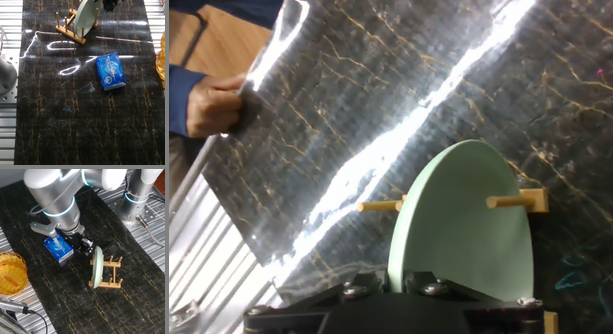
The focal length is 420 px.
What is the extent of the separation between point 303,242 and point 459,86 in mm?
299

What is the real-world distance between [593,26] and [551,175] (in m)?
0.140

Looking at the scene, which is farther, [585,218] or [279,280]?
[279,280]

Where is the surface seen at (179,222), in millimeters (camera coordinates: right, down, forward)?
(-372, 96, 746)

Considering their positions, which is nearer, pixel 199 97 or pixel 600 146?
pixel 600 146

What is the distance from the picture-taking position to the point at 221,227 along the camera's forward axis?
0.679 metres

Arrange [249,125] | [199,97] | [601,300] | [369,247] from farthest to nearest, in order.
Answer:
1. [249,125]
2. [199,97]
3. [369,247]
4. [601,300]

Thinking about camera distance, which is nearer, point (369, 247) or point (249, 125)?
point (369, 247)

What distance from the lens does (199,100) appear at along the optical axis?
0.599 meters

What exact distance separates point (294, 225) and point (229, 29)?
5.650 feet

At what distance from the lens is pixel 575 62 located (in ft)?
1.257

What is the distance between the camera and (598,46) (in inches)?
14.69

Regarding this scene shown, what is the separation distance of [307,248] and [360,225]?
0.322 ft

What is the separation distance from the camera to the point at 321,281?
21.96 inches

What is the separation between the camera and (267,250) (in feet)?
2.025

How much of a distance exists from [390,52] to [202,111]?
0.962ft

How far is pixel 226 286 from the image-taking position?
670 mm

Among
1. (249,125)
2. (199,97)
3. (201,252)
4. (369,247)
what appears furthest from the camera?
(201,252)

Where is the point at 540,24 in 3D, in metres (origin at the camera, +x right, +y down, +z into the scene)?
(0.145, -0.138, 0.401)

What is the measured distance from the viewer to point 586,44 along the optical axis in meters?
0.378

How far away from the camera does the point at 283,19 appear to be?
60.0cm

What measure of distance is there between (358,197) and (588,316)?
0.924 ft

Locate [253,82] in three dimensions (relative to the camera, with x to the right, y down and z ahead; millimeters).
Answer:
(-207, -128, 635)
